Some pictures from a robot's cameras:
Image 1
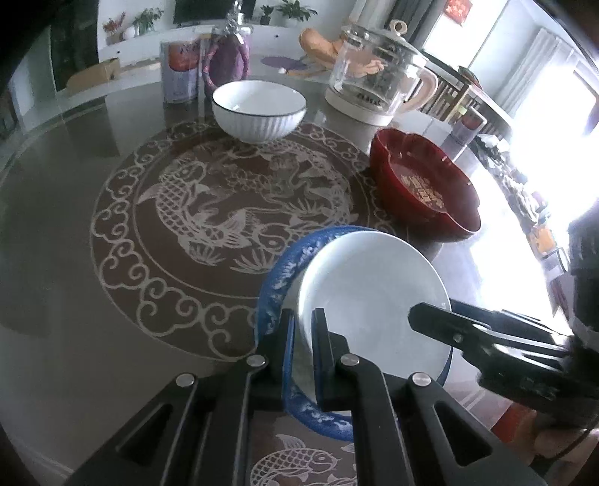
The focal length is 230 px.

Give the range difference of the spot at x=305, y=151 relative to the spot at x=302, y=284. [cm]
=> Close to 15.9 centimetres.
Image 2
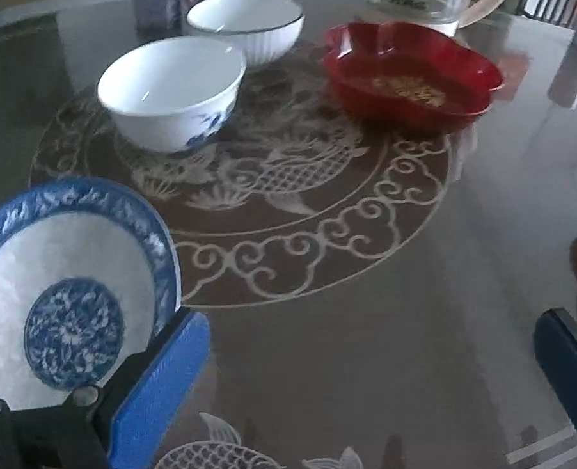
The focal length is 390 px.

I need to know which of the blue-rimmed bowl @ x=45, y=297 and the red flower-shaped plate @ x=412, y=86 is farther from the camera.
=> The red flower-shaped plate, by depth.
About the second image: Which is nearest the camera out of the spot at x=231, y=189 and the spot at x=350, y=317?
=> The spot at x=350, y=317 is the nearer one.
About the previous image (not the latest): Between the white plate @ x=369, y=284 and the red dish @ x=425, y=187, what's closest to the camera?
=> The white plate is in front.
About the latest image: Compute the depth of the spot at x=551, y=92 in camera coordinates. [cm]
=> Approximately 38.3 centimetres.
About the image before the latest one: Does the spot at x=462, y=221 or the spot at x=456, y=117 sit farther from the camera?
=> That's the spot at x=456, y=117.
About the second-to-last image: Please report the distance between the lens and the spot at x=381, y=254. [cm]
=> Roughly 15.3 centimetres from the viewpoint.
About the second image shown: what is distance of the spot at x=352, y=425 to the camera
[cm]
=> Maybe 17.6 centimetres.
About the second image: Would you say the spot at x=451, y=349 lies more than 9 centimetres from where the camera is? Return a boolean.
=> true
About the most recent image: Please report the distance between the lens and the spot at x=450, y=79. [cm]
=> 36.1 centimetres, roughly.
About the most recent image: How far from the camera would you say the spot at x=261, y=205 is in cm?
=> Somewhere near 26.2 centimetres.
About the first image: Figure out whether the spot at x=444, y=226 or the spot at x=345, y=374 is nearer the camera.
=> The spot at x=345, y=374, it seems.
